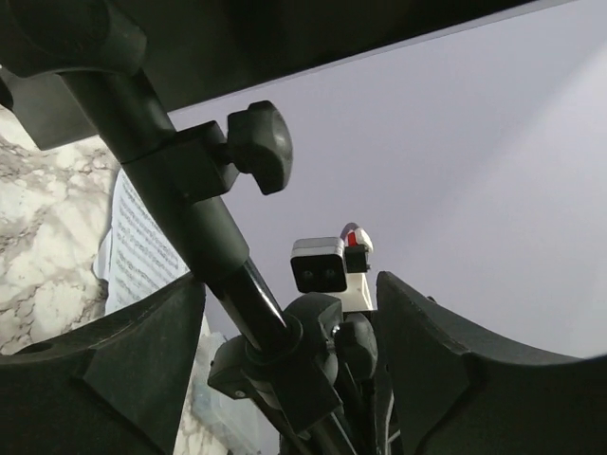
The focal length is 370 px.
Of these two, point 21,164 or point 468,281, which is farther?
point 468,281

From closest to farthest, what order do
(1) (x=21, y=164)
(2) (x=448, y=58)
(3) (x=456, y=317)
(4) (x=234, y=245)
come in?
1. (3) (x=456, y=317)
2. (4) (x=234, y=245)
3. (1) (x=21, y=164)
4. (2) (x=448, y=58)

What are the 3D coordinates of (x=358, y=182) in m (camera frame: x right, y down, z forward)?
(0.102, -0.099, 0.741)

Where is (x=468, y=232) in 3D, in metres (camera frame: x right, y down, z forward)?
(0.324, 0.001, 0.744)

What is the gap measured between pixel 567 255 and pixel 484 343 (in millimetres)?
828

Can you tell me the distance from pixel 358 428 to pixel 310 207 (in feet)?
1.816

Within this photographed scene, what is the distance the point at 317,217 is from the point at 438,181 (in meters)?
0.253

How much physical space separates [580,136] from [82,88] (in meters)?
0.894

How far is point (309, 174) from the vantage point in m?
0.740

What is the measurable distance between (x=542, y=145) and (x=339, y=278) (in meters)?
0.665

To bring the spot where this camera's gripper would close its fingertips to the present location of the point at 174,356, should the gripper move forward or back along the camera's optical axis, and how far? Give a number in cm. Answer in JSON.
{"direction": "back", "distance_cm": 4.1}

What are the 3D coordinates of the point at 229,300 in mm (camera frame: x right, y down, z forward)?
(-28, 25, 134)

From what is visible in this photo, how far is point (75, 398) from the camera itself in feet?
0.205

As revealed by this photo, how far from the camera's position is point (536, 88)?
0.734 m

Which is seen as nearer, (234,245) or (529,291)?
(234,245)

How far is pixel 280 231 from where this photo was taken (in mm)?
743

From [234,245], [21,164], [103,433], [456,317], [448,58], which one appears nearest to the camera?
[103,433]

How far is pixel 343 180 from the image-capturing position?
0.741 meters

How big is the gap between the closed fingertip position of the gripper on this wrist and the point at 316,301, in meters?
0.040

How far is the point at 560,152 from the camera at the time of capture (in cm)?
73.6

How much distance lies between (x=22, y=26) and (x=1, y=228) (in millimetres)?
273

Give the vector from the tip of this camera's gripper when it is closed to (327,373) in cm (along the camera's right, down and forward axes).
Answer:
(1.5, 3.8, 0.1)

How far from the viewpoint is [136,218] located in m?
0.533

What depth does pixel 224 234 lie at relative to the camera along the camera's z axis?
125mm

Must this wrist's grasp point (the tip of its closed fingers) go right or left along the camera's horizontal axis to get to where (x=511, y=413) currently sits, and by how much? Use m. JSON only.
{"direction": "right", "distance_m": 0.037}

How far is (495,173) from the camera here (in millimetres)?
740

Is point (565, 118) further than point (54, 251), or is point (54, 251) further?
point (565, 118)
